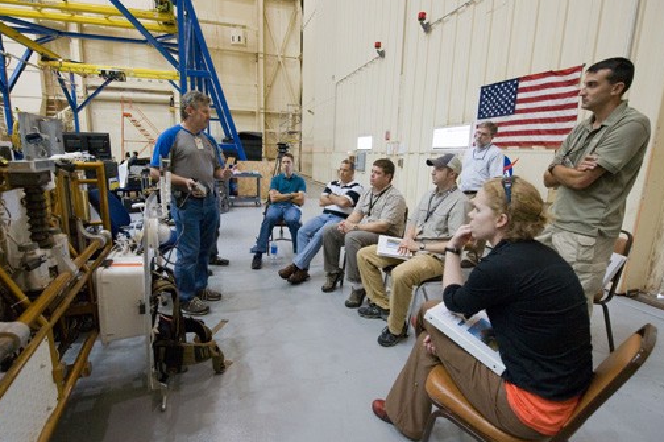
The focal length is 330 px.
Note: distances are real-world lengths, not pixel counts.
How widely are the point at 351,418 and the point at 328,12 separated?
9724 mm

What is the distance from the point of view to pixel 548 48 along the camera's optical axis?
317 centimetres

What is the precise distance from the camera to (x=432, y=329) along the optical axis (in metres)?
1.30

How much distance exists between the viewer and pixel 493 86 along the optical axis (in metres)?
3.74

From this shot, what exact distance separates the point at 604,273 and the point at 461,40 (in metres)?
3.46

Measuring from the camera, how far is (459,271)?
1395 mm

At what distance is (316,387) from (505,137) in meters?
3.24

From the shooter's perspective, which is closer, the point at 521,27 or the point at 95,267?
the point at 95,267

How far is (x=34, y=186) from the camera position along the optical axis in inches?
46.6

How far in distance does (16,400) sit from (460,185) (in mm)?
3662

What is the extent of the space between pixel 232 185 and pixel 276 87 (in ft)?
22.2

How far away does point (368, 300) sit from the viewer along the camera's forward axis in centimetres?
272

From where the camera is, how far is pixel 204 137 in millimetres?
2606

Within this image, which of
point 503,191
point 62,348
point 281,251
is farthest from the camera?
point 281,251

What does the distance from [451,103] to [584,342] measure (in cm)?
395

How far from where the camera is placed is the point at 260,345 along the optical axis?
2156 mm

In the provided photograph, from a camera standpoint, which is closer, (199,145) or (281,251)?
(199,145)

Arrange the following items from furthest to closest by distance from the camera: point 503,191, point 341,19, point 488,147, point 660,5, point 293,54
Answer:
point 293,54 → point 341,19 → point 488,147 → point 660,5 → point 503,191

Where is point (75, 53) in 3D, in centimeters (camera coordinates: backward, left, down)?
(-981, 786, -512)

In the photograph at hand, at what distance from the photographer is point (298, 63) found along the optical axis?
12348 millimetres

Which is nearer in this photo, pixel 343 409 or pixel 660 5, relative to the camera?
pixel 343 409

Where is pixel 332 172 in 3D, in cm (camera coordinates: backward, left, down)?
(-887, 0, -130)

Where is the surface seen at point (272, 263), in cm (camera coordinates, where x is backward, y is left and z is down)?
(-371, 69, 48)
